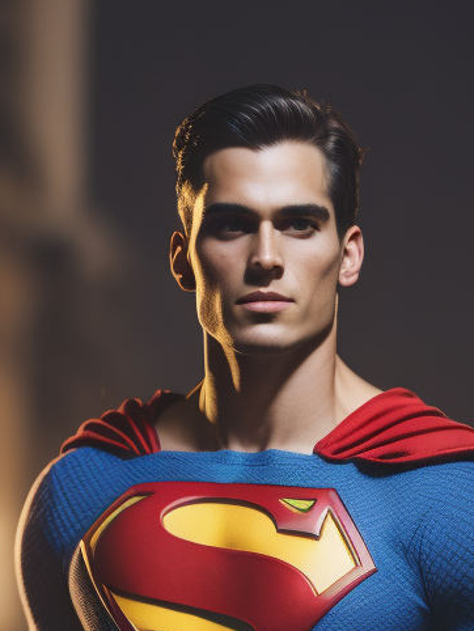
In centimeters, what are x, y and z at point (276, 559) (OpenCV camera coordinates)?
(5, 32, 276)

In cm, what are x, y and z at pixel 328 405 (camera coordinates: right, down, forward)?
(13, 13, 298)

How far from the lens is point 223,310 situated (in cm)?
295

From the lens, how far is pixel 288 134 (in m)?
2.97

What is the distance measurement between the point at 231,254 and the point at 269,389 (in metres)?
0.20

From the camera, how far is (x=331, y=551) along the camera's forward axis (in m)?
2.75

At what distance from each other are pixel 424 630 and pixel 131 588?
40cm

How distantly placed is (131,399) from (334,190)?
474 millimetres

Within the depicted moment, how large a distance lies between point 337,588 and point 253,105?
0.71 m

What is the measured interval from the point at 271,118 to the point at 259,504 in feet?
1.80

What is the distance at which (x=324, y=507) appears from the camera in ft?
9.18

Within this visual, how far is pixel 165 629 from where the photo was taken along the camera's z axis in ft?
9.14

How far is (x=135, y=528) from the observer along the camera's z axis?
285cm

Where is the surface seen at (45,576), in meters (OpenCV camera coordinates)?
(-0.28, 0.38, 3.07)

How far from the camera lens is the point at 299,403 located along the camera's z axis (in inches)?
117

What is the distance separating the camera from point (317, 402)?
2.97m

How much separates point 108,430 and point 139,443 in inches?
2.2

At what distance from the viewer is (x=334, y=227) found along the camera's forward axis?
2999 mm
